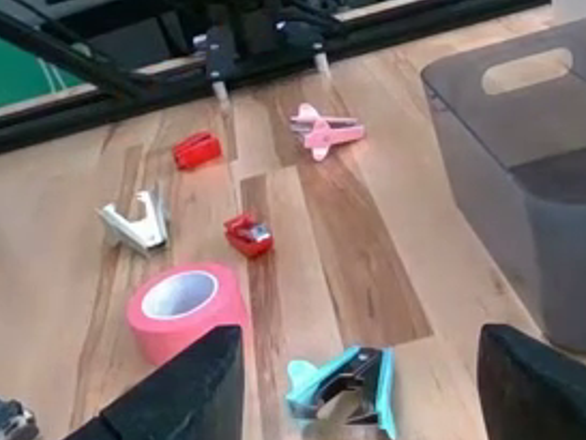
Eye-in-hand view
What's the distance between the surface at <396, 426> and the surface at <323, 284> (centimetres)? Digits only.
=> 12
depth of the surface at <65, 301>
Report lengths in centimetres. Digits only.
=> 45
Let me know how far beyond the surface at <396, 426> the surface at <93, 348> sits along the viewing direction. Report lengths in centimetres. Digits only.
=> 10
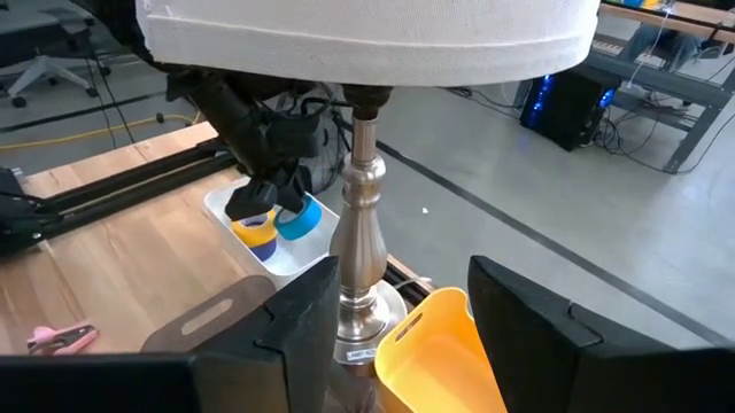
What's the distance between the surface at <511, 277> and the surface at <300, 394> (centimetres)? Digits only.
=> 5
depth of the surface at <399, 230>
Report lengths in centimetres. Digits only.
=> 186
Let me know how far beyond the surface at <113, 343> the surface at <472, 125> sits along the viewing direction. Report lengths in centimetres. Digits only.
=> 237
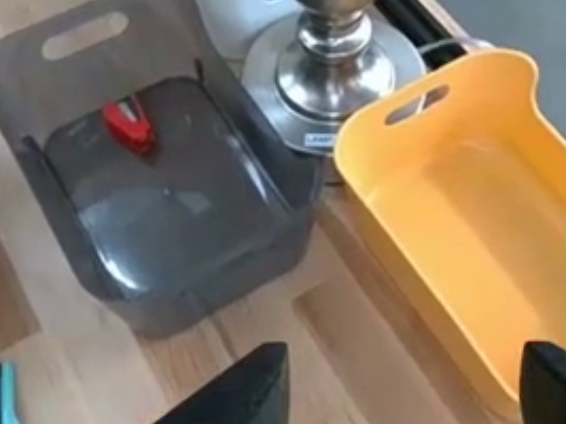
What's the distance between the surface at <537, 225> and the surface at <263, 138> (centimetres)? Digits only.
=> 19
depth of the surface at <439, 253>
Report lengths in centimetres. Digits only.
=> 43
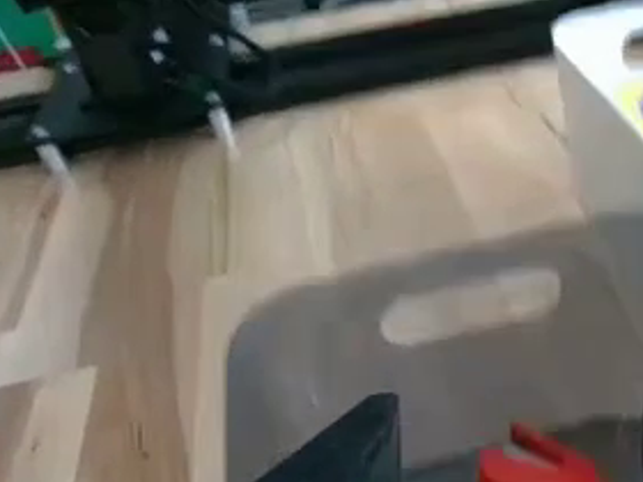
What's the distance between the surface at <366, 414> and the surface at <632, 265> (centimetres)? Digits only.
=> 15
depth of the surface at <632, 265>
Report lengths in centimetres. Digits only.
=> 22
